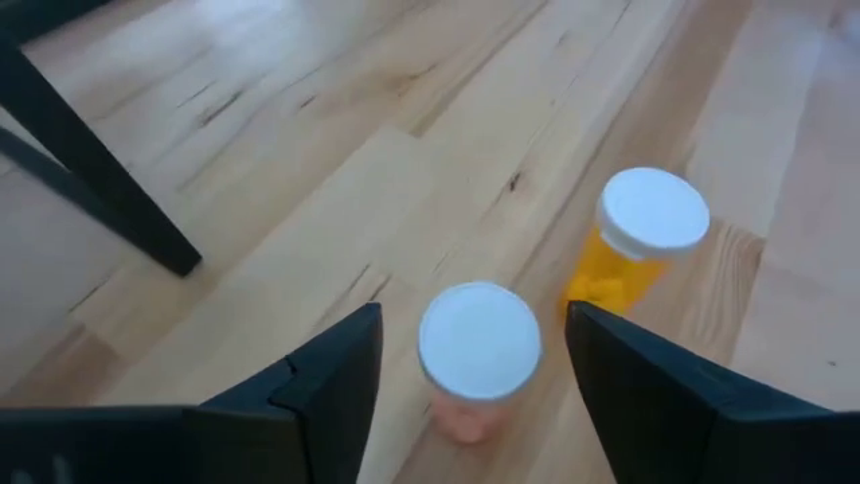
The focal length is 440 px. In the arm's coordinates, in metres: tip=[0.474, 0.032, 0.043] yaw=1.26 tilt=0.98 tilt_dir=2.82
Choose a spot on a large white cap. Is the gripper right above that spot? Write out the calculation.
Large white cap: pixel (479, 331)
Where the gripper would land: (474, 322)
Error right in the image ≈ -0.001 m
Error up in the image ≈ -0.010 m
Image right, in the arm's axes = (cos(yaw), sin(yaw)) = (cos(1.26), sin(1.26)) = (0.306, 0.952)
Image up, in the arm's axes = (-sin(yaw), cos(yaw)) = (-0.952, 0.306)
Move = error right × image right + error up × image up = -0.001 × (0.306, 0.952) + (-0.010) × (-0.952, 0.306) = (0.009, -0.004) m
New position = tip + move = (0.474, 0.032) + (0.009, -0.004) = (0.483, 0.028) m
Length of the move = √(0.009² + (-0.004)²) = 0.010 m
Lined up (within 0.02 m)? 0.010 < 0.02, so yes
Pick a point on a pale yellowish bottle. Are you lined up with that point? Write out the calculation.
Pale yellowish bottle: pixel (652, 223)
Where the gripper would land: (474, 322)
Error right in the image ≈ 0.043 m
Error up in the image ≈ 0.019 m
Image right, in the arm's axes = (cos(yaw), sin(yaw)) = (cos(1.26), sin(1.26)) = (0.306, 0.952)
Image up, in the arm's axes = (-sin(yaw), cos(yaw)) = (-0.952, 0.306)
Move = error right × image right + error up × image up = 0.043 × (0.306, 0.952) + 0.019 × (-0.952, 0.306) = (-0.005, 0.047) m
New position = tip + move = (0.474, 0.032) + (-0.005, 0.047) = (0.469, 0.079) m
Length of the move = √((-0.005)² + 0.047²) = 0.047 m
Lined up (within 0.02 m)? 0.047 ≥ 0.02, so no
